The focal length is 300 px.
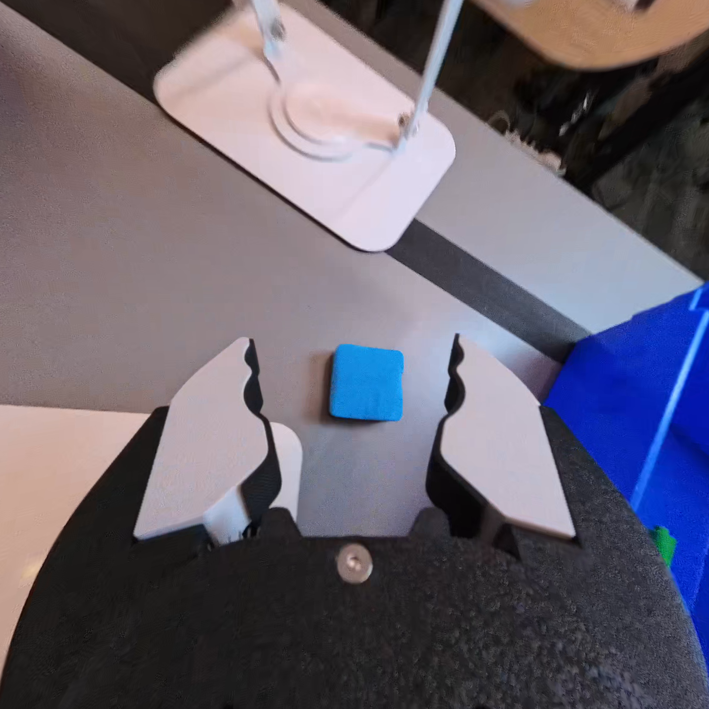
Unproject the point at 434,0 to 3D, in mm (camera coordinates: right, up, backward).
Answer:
(388, 1725, -1450)

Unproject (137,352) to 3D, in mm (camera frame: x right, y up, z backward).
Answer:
(-143, 1, -197)

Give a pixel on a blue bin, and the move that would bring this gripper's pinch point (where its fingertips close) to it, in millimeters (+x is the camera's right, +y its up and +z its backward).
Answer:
(644, 414), offset (155, -40, -14)

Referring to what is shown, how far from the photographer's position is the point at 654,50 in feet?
0.373

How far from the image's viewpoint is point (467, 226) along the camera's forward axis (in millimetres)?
276

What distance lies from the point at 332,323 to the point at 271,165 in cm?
13.9

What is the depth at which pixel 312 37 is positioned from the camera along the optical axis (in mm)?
275

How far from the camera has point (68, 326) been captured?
7.55 inches

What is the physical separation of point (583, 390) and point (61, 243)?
38.0 cm

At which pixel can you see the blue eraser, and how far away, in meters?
[366,382], 0.204 meters

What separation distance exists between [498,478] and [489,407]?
2.4 cm

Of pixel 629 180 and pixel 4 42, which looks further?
pixel 629 180

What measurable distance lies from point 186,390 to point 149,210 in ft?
0.647

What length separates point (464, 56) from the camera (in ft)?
4.615

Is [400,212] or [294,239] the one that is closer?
[294,239]

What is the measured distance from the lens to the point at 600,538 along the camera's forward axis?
2.22 inches

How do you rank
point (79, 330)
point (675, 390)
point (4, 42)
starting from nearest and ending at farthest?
point (675, 390), point (79, 330), point (4, 42)

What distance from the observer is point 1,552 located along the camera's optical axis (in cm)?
16.1

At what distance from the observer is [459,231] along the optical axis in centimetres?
27.3
